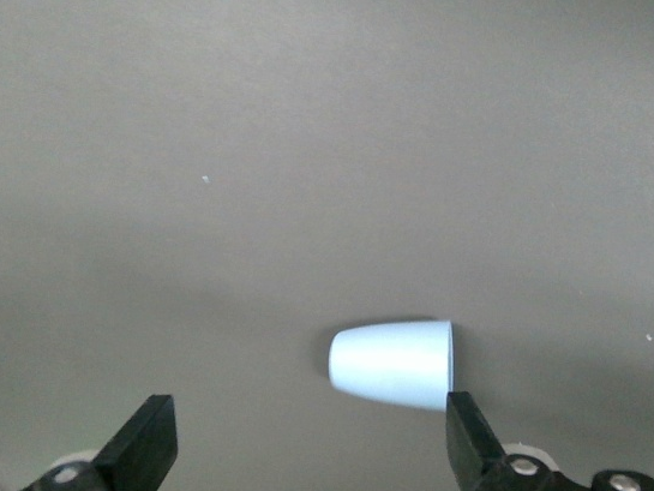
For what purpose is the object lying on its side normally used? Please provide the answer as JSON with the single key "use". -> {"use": "holding beverages for drinking"}
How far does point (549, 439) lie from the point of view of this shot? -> 0.442 meters
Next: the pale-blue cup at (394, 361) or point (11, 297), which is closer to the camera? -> the pale-blue cup at (394, 361)
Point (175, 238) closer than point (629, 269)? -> no
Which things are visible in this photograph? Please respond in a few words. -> A pale-blue cup, black gripper fingers and a grey surface.
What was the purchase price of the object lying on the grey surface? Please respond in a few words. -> The price cannot be determined from the photograph.
